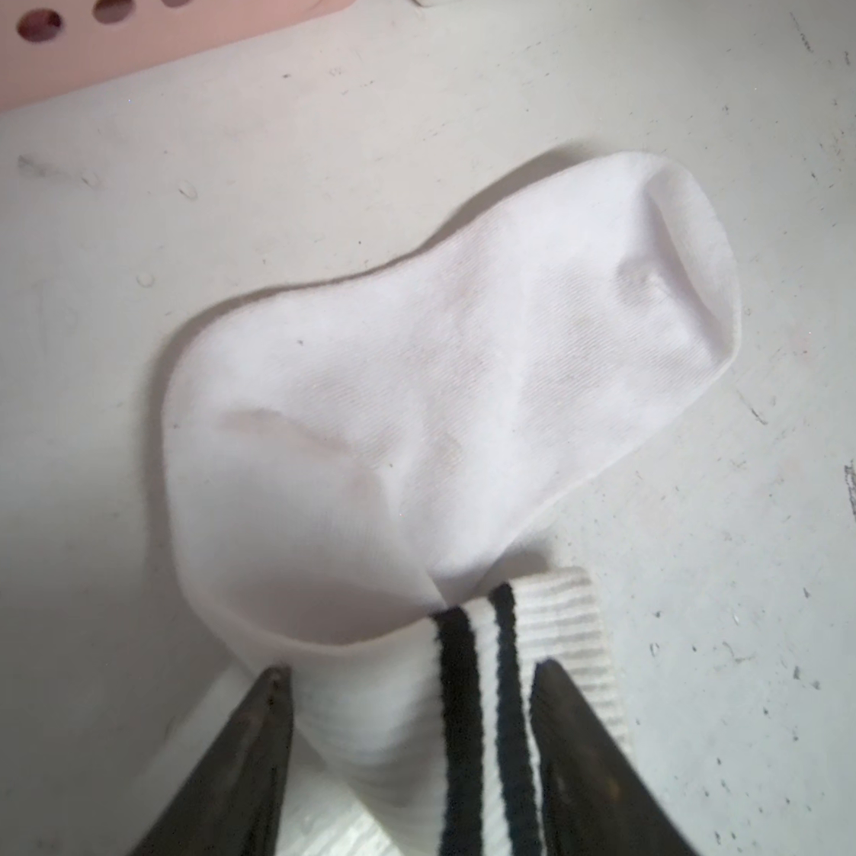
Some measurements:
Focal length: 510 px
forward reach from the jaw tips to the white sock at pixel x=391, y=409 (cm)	6
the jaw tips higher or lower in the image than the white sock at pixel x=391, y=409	lower
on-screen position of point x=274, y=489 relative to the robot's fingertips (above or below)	above
